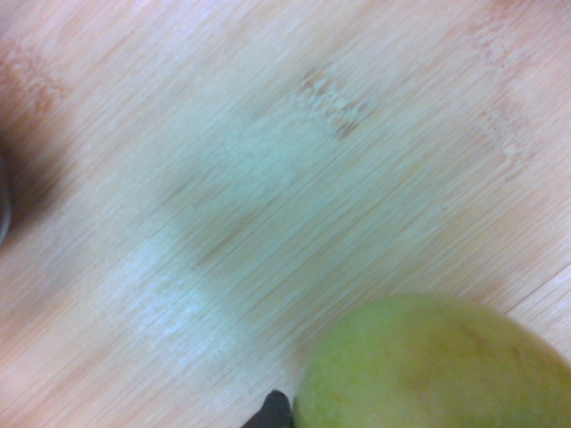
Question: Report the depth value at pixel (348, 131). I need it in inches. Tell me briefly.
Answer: 6.5 inches or so.

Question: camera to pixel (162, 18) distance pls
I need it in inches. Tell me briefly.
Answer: Roughly 6.4 inches from the viewpoint.

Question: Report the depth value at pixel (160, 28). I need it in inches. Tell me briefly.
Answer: The camera is 6.4 inches from pixel (160, 28).

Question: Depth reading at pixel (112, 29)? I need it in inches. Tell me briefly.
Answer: Around 6.4 inches.

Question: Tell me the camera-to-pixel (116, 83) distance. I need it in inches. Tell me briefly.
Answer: Its depth is about 6.5 inches.

